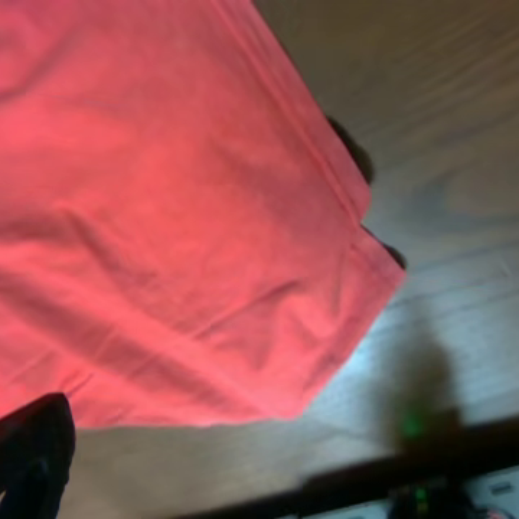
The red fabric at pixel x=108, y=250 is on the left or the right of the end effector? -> Confirmed: left.
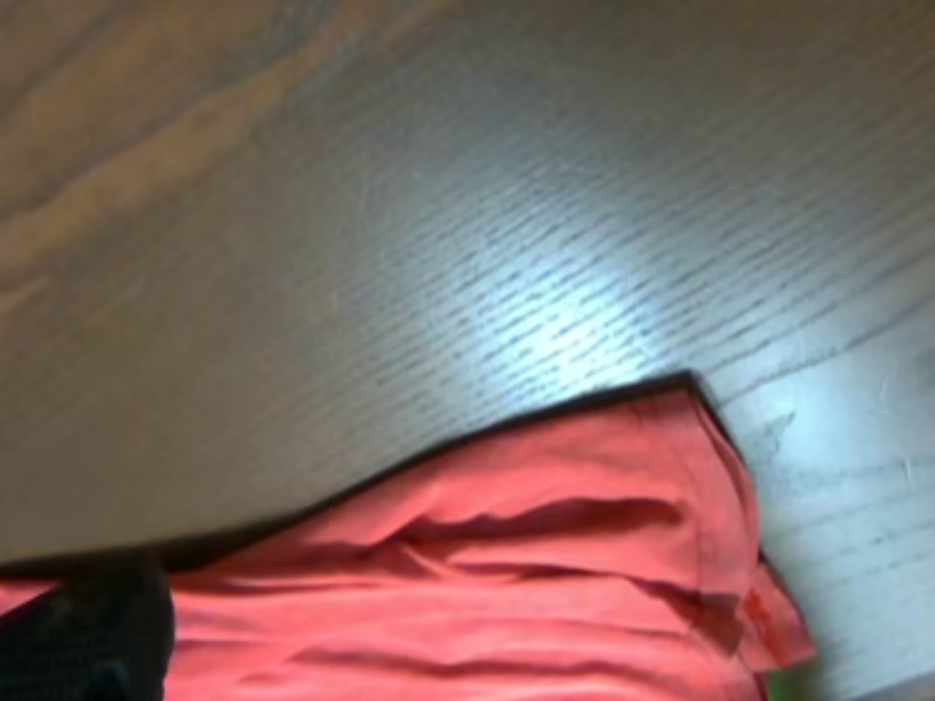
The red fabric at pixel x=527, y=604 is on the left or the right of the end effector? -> Confirmed: left.
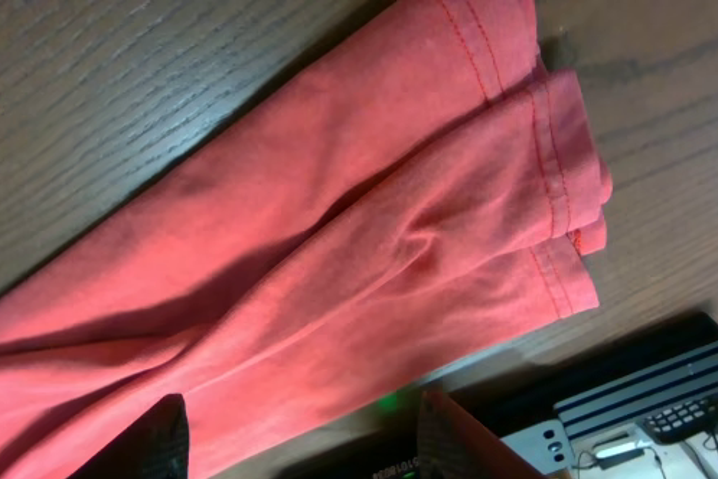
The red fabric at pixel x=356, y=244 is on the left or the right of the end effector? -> Confirmed: right.
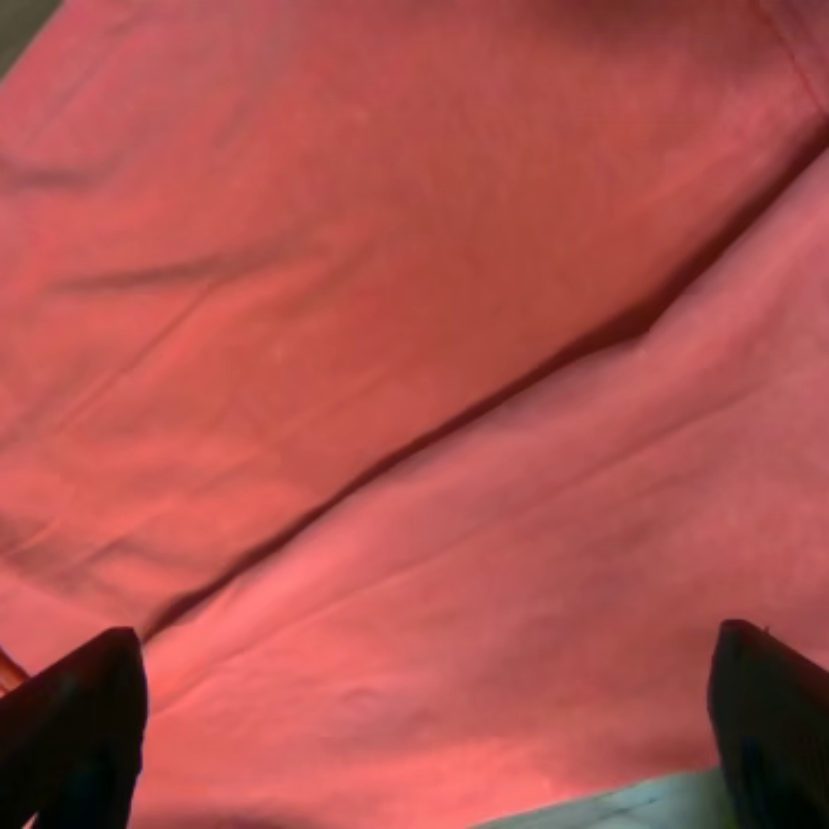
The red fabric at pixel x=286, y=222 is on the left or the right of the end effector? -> Confirmed: left.
